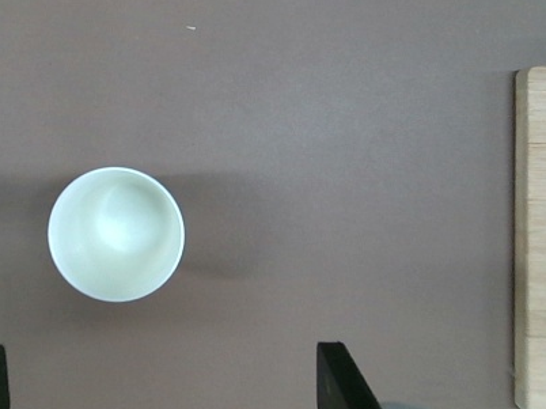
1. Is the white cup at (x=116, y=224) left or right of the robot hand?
Relative to the gripper, the white cup at (x=116, y=224) is on the left.
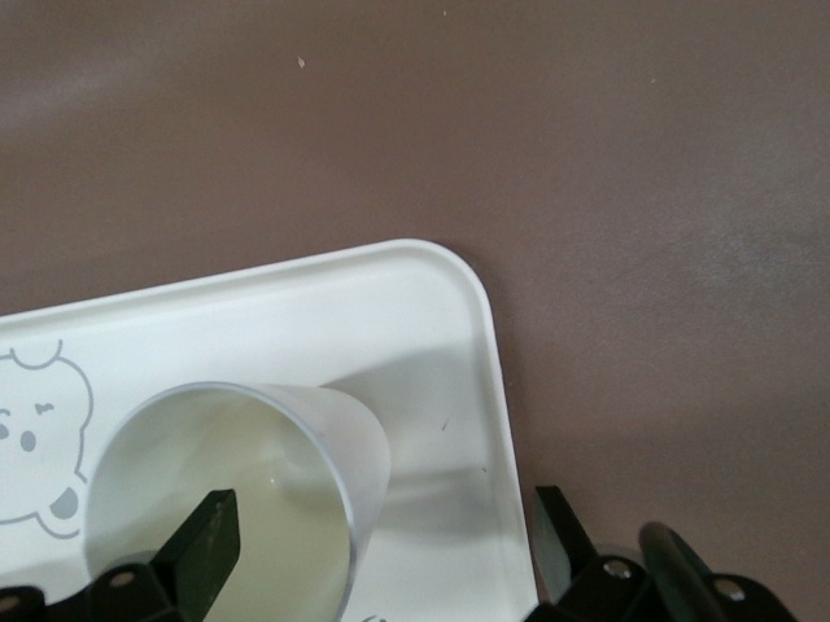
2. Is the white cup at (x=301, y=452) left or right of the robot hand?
Relative to the gripper, the white cup at (x=301, y=452) is on the left.
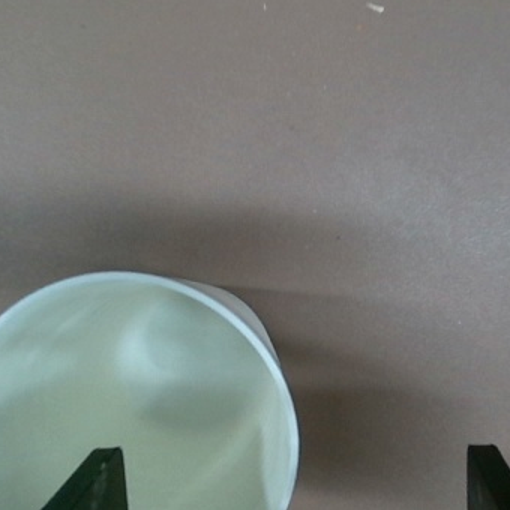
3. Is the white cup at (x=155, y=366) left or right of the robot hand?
Relative to the gripper, the white cup at (x=155, y=366) is on the left.
